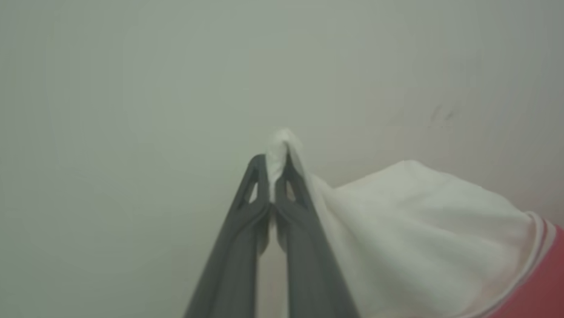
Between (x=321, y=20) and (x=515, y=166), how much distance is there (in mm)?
178

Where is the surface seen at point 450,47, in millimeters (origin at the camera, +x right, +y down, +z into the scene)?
(108, -72, 185)

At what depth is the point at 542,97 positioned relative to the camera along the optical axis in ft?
0.646

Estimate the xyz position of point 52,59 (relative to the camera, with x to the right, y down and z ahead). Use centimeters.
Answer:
(-15.6, -6.7, 19.6)

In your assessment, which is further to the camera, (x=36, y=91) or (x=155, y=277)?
(x=155, y=277)

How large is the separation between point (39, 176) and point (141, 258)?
9.0 cm

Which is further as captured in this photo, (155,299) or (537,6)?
(155,299)

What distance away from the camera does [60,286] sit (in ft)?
0.775

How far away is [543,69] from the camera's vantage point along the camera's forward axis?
0.192m

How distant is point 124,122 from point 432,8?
0.722 ft

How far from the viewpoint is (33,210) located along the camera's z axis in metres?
0.211

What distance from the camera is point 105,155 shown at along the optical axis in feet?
0.649

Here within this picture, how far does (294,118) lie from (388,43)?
3.14 inches

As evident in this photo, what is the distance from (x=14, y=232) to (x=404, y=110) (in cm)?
29.1

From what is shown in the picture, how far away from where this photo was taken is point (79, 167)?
7.89 inches

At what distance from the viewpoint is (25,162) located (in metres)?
0.198

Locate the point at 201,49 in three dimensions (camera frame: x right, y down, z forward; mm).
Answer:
(-57, -78, 207)

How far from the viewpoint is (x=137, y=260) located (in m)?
0.229

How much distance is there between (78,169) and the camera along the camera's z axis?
7.90 inches

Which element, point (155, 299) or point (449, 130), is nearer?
point (449, 130)

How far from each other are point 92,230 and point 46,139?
0.072 meters
